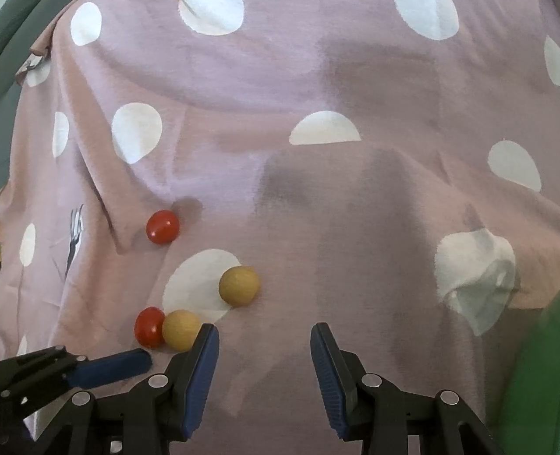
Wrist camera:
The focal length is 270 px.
The camera is separated from pixel (97, 381) by 119 millimeters.
The range from the camera to pixel (410, 336) is 120 millimeters.
The camera's distance to pixel (146, 175) is greater than its distance to pixel (247, 386) by 109 millimeters.
The depth at pixel (416, 216) is 147 millimeters.
The actual distance between pixel (353, 404) and pixel (416, 216) is close to 117 millimeters.
In this image, the depth of pixel (427, 340) is roughly 110 millimeters.
